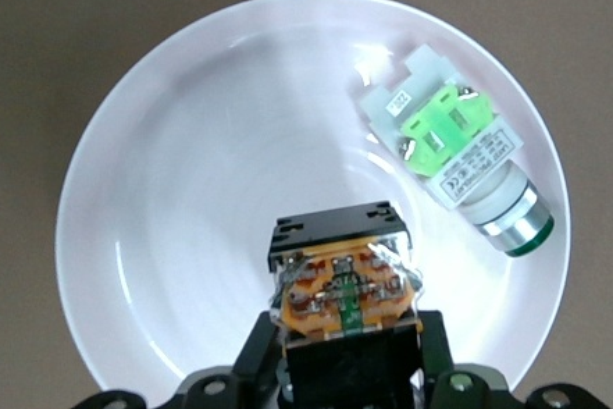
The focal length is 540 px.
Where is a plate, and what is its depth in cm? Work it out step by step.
Position in the image: (235, 130)
Edge pixels: (60, 208), (564, 179)
Size in pixels = √((564 - 60)² + (208 - 179)²) = 505 px
Physical size ≈ 17.8 cm
Depth = focal length · physical size / size in pixels = 540 · 17.8 / 505 = 19.0 cm
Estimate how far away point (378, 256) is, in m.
0.132
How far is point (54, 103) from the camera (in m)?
0.191
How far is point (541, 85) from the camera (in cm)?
21.8
